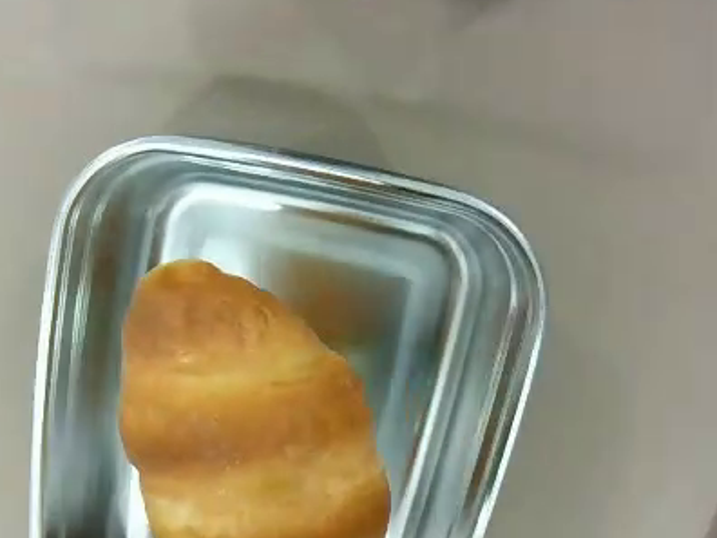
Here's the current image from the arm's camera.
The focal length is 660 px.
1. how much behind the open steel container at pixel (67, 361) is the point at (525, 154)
approx. 3.2 cm
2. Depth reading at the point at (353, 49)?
approx. 20.2 cm
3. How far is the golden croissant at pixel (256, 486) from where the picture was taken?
approx. 9.2 cm
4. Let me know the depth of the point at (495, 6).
approx. 19.9 cm
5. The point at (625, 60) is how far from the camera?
approx. 20.0 cm
